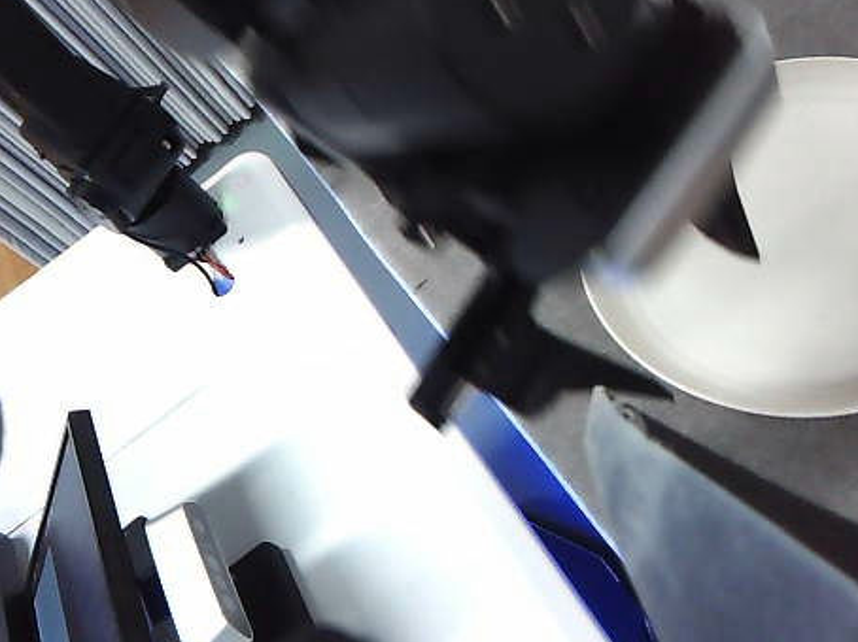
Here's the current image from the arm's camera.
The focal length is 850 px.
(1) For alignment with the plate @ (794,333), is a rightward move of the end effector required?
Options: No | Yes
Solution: Yes
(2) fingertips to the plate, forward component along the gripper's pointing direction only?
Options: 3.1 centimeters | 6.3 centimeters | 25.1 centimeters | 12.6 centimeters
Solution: 25.1 centimeters
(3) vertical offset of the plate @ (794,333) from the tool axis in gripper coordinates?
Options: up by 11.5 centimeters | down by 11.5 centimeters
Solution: down by 11.5 centimeters
